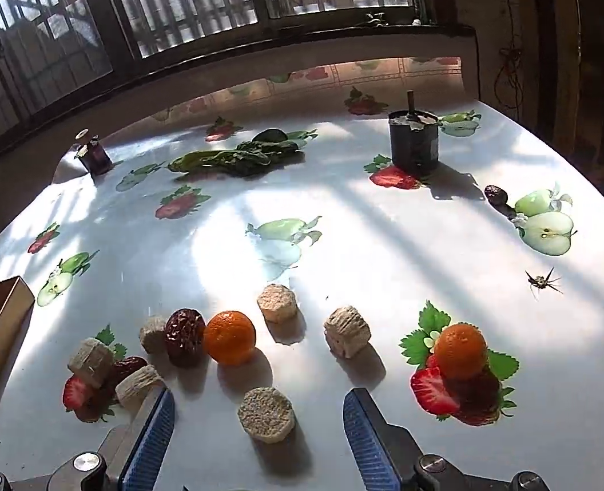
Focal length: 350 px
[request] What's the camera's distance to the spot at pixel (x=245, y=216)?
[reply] roughly 371 mm
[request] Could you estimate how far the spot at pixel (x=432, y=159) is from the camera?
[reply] roughly 383 mm
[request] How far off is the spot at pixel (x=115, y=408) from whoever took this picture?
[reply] roughly 204 mm
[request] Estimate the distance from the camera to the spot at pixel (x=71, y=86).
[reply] roughly 1350 mm
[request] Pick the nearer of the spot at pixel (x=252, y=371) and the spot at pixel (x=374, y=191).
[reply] the spot at pixel (x=252, y=371)
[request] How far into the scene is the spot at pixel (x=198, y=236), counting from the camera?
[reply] roughly 357 mm
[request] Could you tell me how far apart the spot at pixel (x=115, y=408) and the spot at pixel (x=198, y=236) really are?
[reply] roughly 199 mm
